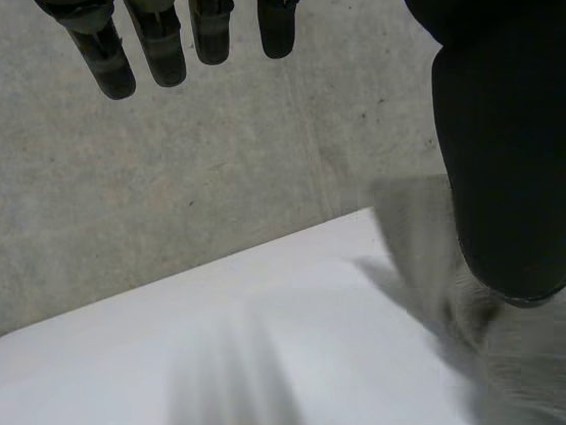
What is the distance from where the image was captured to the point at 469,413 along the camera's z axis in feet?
0.833

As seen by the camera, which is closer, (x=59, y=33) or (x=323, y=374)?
(x=323, y=374)

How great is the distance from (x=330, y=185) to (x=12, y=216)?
0.473 meters

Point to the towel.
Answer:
(537, 349)

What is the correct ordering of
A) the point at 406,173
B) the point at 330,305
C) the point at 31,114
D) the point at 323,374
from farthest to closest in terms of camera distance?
the point at 406,173, the point at 31,114, the point at 330,305, the point at 323,374

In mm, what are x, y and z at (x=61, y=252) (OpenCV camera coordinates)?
(-324, 59, 593)

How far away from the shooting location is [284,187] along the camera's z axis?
654mm

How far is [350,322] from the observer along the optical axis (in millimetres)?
388

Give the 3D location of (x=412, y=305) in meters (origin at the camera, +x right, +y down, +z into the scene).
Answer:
(0.125, 0.091, 0.385)

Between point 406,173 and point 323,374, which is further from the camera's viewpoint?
point 406,173

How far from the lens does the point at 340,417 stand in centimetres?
28.2

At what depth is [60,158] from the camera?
0.565m

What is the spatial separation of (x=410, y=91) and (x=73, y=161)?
1.764ft

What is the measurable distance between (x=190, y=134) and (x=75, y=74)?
17.0cm

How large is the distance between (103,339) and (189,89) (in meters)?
0.357

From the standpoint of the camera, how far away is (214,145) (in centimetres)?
61.2

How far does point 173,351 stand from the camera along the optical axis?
16.64 inches

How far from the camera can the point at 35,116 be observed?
54.6 cm
